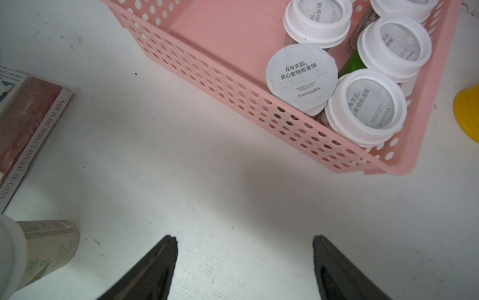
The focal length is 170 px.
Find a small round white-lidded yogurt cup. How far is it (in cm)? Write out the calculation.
Position in the image: (301, 69)
Opposite edges: (273, 56), (332, 92)
Apparent size = sqrt((332 - 273)**2 + (92 - 56)**2) = 69 px
Physical size ~ 7.0 cm
Distance from the camera = focal length * physical size / apparent size = 170 * 7.0 / 69 = 17.2 cm
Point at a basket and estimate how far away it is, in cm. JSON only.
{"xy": [215, 41], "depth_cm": 25.9}
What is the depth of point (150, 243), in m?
0.19
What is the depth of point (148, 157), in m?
0.21
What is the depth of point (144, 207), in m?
0.20
